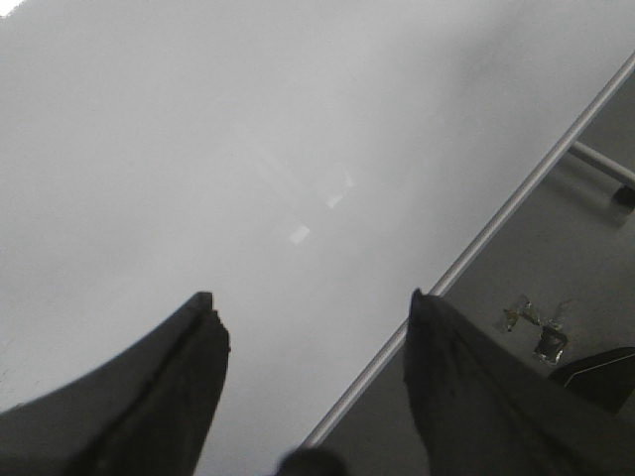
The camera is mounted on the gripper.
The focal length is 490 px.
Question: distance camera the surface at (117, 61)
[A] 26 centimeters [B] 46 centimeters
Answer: [A]

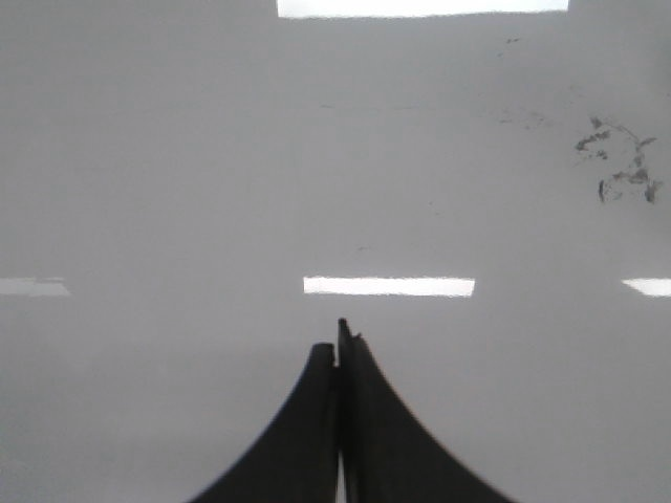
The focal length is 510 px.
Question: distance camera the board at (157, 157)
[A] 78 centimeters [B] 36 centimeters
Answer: [B]

